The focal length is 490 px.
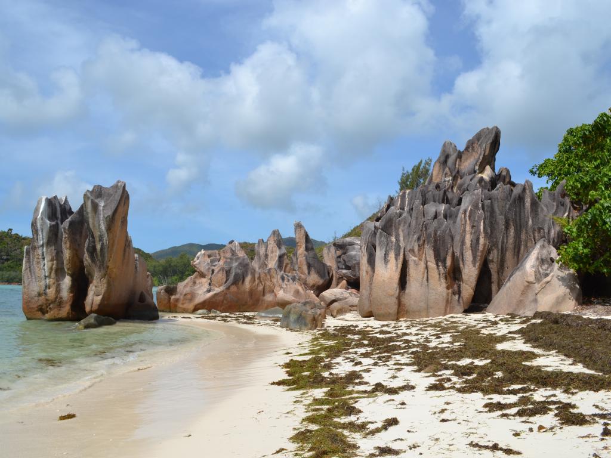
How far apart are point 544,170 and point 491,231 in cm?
570

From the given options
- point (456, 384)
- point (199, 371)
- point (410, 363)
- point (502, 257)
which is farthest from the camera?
point (502, 257)

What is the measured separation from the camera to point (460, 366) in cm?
735

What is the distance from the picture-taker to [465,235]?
17.6 m

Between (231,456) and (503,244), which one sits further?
(503,244)

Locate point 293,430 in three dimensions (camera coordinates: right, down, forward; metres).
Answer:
(-0.12, 2.04, 4.94)

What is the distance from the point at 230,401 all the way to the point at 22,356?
7.03 metres

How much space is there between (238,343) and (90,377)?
575 centimetres

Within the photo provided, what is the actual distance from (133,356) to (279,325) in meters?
8.69

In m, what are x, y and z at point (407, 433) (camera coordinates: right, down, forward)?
(0.95, 1.90, 4.55)

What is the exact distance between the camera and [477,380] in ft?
20.5

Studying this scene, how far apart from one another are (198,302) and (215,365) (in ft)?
66.9

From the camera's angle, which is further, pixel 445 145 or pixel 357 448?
pixel 445 145

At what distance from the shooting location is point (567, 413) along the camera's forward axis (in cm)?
452

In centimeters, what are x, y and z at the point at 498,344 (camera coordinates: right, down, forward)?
(362, 217, 920)

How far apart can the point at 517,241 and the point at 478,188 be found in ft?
12.2

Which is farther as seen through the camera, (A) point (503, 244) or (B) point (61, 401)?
(A) point (503, 244)

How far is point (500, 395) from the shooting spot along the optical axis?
5.45m

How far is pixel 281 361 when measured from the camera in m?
10.2

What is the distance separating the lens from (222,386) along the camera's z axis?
314 inches

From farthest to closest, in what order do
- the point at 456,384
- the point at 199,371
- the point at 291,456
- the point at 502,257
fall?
the point at 502,257, the point at 199,371, the point at 456,384, the point at 291,456

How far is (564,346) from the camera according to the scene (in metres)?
7.98

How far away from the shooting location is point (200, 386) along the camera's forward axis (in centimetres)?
805
